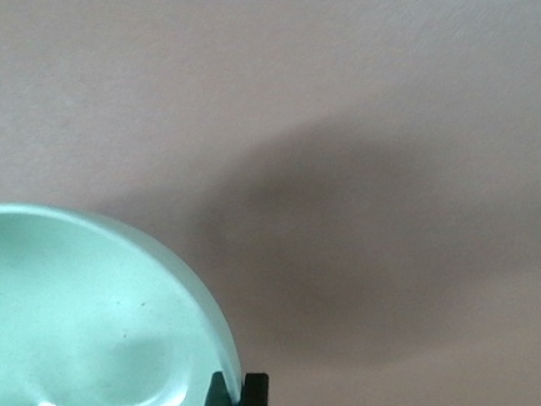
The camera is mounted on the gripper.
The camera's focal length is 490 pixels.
Find the distance between the spot at (412, 183) and the camera. Tell me briefly.
Answer: Roughly 9.3 inches.
So how far away from us is the spot at (168, 8) in this picture? Tell me briefly.
Answer: The depth is 9.4 inches.
Range to the spot at (188, 335)? Tell me briefly.
Answer: Looks like 7.3 inches.
Tell me the distance from the viewpoint to the spot at (410, 359). Tell me briefly.
Answer: The camera is 10.3 inches from the spot at (410, 359).
Find the depth of the spot at (484, 50). Tell me briefly.
Answer: 8.5 inches from the camera.
Judging from the image, how far is the spot at (416, 366) from the spot at (168, 8)? Tell me briefly.
Answer: That's roughly 9.0 inches.
Depth estimate for the spot at (416, 366), please. Tell me briefly.
Answer: 10.3 inches or so.
How much distance separates the camera from the spot at (537, 234)? Tell me briefly.
Answer: About 9.1 inches.
